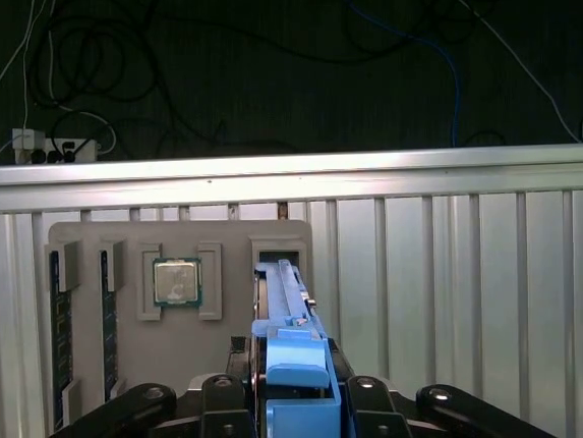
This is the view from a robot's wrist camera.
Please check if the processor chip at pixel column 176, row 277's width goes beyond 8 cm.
no
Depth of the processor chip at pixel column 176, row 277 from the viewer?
12.1 in
